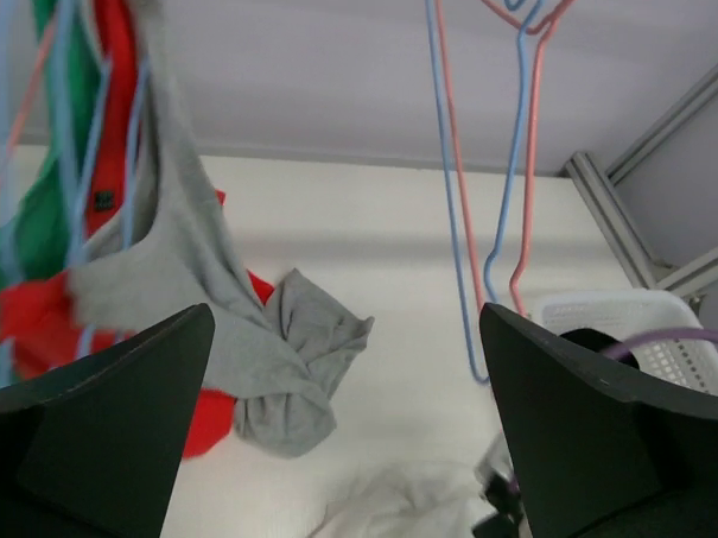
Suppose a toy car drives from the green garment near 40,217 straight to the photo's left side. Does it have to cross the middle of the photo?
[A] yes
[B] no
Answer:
B
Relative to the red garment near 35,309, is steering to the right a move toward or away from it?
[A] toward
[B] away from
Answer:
B
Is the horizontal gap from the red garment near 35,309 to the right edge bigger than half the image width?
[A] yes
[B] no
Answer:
A
